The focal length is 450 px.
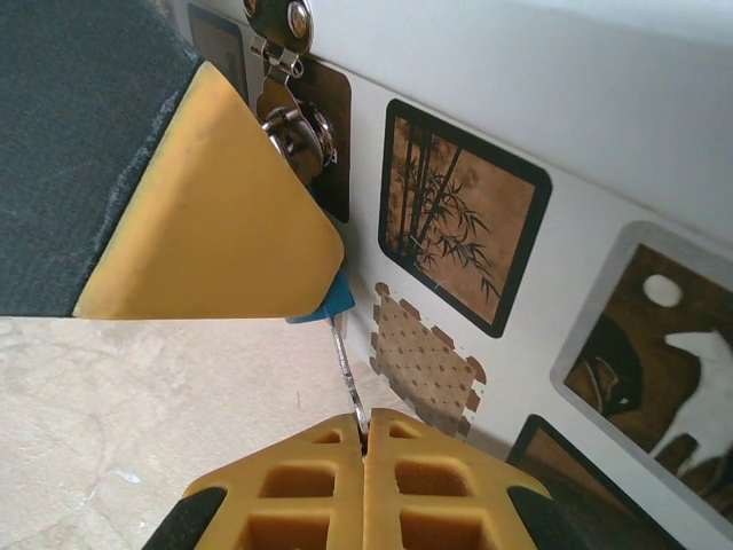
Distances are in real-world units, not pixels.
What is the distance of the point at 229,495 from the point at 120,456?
0.18 metres

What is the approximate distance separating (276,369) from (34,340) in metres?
0.16

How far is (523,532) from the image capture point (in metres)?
0.06

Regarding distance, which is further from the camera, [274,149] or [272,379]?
[272,379]

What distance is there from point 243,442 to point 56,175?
16.3cm

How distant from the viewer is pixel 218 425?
0.20 meters

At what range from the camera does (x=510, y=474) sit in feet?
0.22

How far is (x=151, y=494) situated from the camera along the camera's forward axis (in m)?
0.19

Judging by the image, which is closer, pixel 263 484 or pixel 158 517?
pixel 263 484

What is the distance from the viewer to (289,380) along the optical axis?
7.96 inches

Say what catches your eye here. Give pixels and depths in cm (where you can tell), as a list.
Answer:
- padlock [326, 307]: 9.0 cm
- key [346, 369]

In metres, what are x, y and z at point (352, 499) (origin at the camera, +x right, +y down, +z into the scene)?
(-0.002, 0.031, 0.062)

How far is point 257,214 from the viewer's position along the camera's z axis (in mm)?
69

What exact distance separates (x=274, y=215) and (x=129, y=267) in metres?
0.02

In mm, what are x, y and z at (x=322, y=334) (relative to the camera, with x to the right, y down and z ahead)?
(-19, 29, 209)

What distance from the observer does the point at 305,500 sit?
0.06 meters

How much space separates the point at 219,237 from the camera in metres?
0.07
